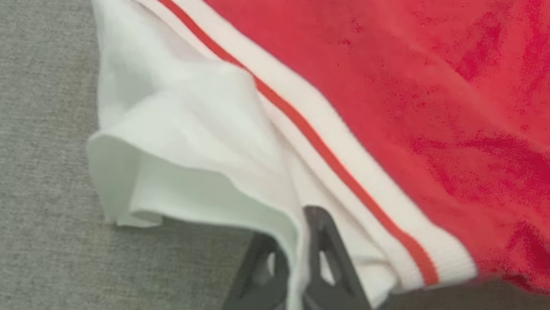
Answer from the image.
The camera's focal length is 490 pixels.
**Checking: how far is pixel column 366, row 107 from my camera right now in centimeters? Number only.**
15.0

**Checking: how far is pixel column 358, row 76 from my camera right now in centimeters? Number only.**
15.5

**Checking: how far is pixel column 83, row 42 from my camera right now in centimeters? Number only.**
19.0

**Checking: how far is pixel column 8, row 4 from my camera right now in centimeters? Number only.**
20.6

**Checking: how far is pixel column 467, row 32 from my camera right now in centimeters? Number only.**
16.3

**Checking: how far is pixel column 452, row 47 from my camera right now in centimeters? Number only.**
16.1

